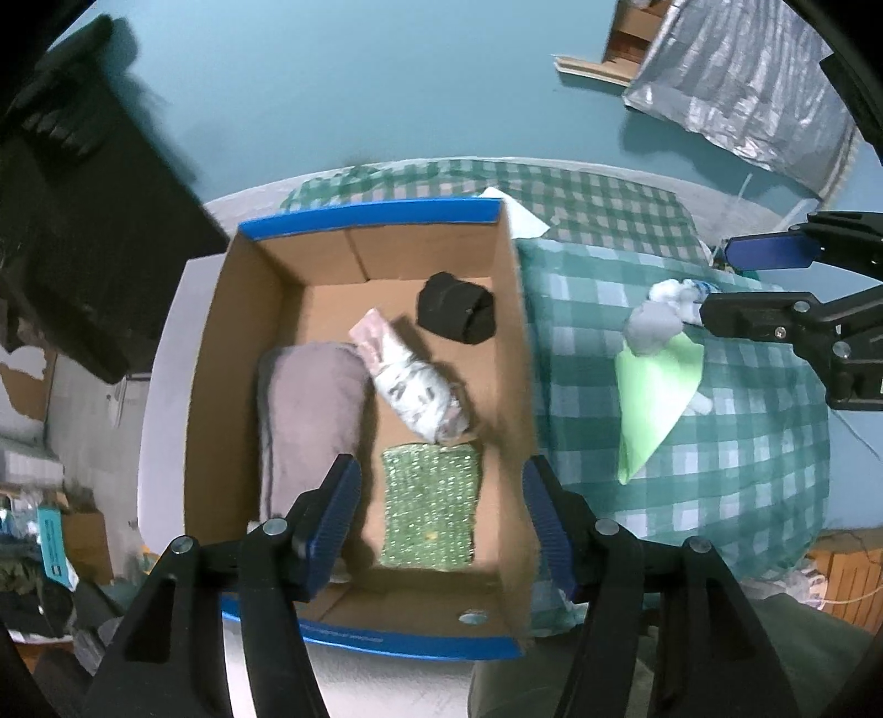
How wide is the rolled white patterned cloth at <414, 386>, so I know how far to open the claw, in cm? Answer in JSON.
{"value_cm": 4.5}
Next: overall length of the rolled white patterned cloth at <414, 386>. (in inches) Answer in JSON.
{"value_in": 4.9}
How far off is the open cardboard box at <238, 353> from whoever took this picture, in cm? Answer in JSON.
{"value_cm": 25.2}
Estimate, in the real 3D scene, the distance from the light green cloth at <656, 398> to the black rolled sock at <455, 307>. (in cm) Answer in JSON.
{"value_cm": 21.3}
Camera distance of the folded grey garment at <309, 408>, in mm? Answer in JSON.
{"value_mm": 264}
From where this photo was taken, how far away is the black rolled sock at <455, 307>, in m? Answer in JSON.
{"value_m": 0.268}
